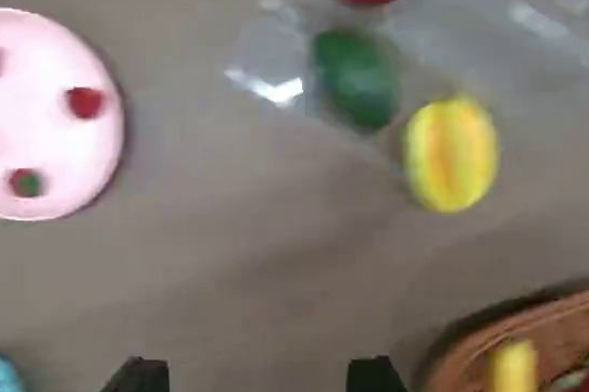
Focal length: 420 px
Q1. What does the green fruit at (x=358, y=74) measure across? A rough figure will do. Reply in plain English.
A1. From the image, the width of the green fruit at (x=358, y=74) is estimated at 0.07 metres.

